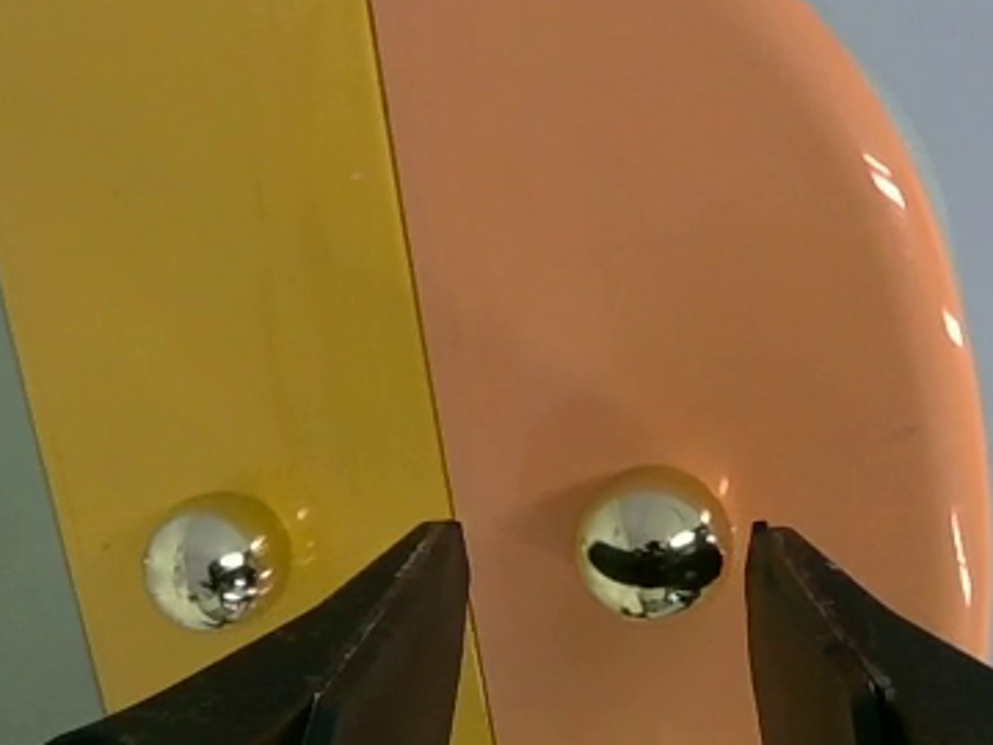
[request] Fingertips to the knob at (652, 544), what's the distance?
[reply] 0.7 centimetres
